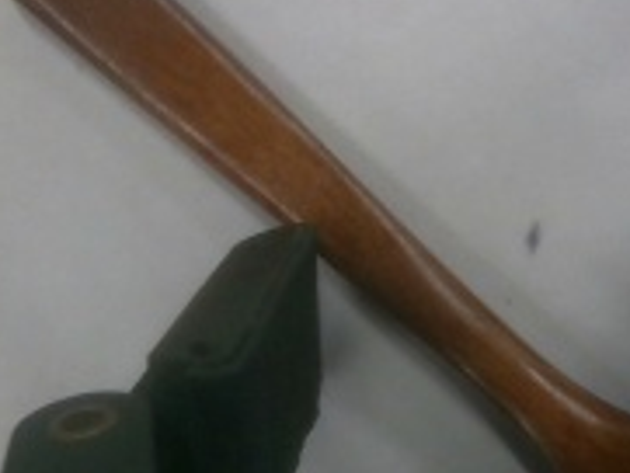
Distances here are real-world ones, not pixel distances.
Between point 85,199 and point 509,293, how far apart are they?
0.214ft

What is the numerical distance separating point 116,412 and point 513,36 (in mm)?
77

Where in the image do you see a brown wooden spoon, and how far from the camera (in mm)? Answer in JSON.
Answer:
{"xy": [227, 106], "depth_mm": 112}

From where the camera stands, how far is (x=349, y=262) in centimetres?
10.8

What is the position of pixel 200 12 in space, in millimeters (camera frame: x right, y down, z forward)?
(-17, -34, 120)

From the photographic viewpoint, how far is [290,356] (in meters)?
0.080

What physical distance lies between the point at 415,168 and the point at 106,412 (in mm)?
61

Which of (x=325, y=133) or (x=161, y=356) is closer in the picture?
(x=161, y=356)

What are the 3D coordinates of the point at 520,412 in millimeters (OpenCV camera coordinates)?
(28, 24, 101)

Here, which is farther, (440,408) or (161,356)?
(440,408)

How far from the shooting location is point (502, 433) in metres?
0.106

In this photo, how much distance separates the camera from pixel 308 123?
0.115 meters

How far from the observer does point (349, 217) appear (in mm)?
108

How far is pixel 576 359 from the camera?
105 mm

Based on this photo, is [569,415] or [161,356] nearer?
[161,356]

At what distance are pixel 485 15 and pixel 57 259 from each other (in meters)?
0.074

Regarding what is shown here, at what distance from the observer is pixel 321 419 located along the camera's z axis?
4.40 inches

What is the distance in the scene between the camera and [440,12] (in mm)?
112
